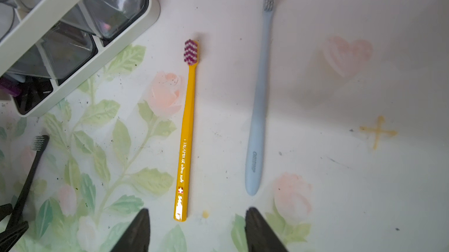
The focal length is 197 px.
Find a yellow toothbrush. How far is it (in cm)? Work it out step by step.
Pixel: (185, 130)
Endpoints: (181, 221), (192, 40)
Apparent span = √((192 - 181)² + (221 - 40)²) = 181 px
Actual span ≈ 17.6 cm
Depth = focal length × actual span / apparent span = 197 × 17.6 / 181 = 19.2 cm
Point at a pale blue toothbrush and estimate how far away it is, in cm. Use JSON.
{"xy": [257, 115], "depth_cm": 19.3}
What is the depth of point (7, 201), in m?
0.29
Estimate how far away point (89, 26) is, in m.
0.20
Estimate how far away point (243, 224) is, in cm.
20.0
